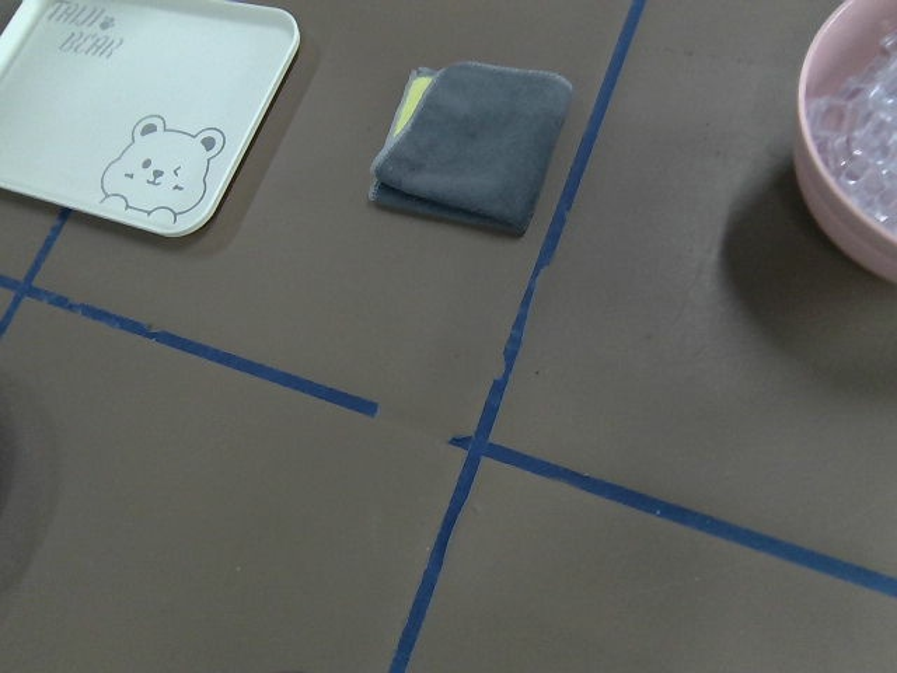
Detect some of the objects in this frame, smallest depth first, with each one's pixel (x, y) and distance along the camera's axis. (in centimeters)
- pink bowl: [848, 41], 36.4 cm
- gray folded cloth: [468, 143], 46.4 cm
- white bear tray: [140, 114], 55.4 cm

